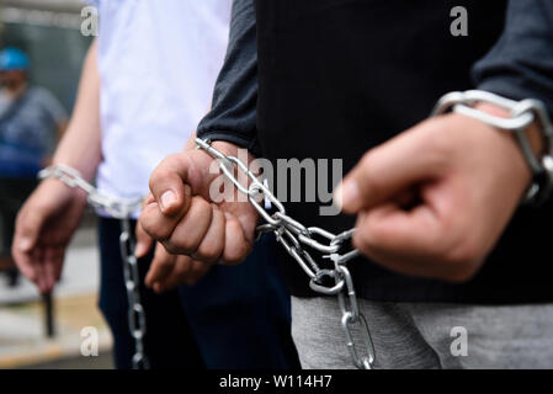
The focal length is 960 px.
Depth estimate for the dark trousers located at (203, 313), please. I need it in m. Leave out the unit.
1.35
